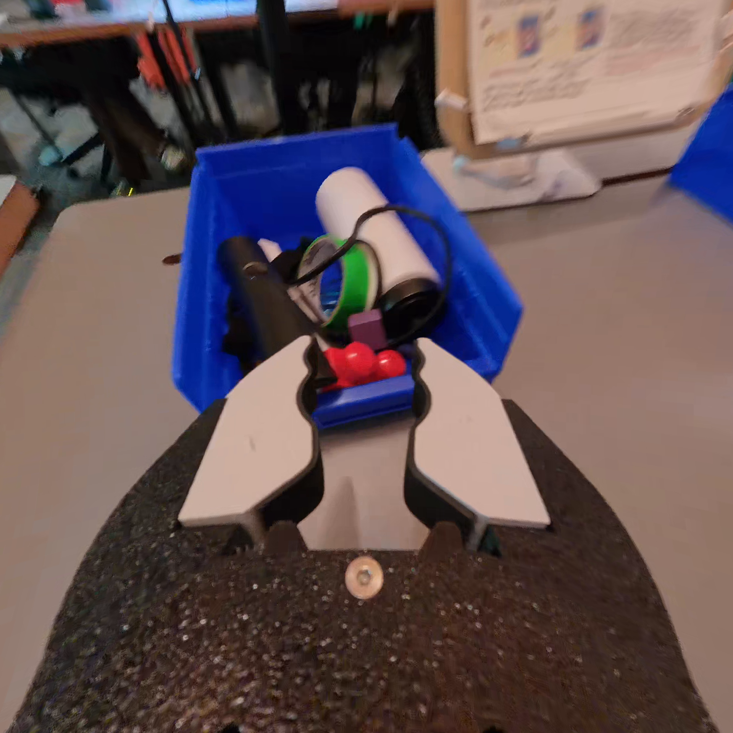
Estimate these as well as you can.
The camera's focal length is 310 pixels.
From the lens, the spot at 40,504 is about 234 millimeters away.
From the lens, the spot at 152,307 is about 340 millimeters away.
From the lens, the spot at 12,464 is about 249 millimeters away.
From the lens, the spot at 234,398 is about 91 millimeters away.
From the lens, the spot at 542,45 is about 280 millimeters away.
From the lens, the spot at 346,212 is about 309 millimeters away.
